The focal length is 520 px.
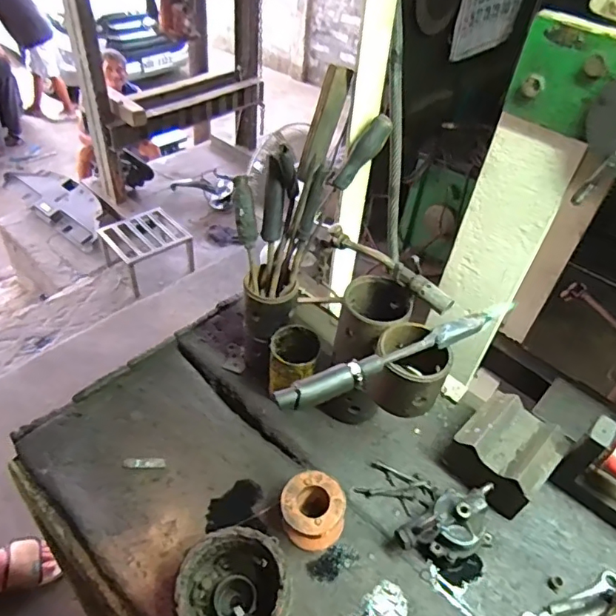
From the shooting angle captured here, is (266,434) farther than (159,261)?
No

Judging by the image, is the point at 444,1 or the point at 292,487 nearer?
the point at 292,487

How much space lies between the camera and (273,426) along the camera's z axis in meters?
0.818

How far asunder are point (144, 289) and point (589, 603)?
2.266 metres

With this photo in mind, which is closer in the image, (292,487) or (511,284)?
(292,487)

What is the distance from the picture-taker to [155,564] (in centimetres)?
65.4

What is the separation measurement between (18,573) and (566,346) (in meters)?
2.130

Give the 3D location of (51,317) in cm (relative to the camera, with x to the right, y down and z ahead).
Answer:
(-117.8, 4.6, 238.4)

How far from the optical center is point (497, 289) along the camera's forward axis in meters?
0.876

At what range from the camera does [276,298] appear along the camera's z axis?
0.762 metres

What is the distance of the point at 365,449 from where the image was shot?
0.778 metres

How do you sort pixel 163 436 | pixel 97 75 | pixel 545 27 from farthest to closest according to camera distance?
1. pixel 97 75
2. pixel 163 436
3. pixel 545 27

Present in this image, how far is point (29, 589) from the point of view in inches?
52.75

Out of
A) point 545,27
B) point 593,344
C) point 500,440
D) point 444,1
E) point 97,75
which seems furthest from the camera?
point 97,75

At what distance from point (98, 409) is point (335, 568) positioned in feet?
1.392

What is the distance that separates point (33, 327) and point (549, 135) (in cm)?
223.8

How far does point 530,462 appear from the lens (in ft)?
2.234

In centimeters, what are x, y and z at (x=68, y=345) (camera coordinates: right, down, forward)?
(-87.5, 13.7, 189.6)

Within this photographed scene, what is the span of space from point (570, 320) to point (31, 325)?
2344 mm

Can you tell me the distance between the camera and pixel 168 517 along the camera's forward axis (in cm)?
70.0

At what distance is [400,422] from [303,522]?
0.805 feet

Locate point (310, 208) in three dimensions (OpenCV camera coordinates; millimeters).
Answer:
(4, -135, 702)

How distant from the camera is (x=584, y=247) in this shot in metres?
2.097
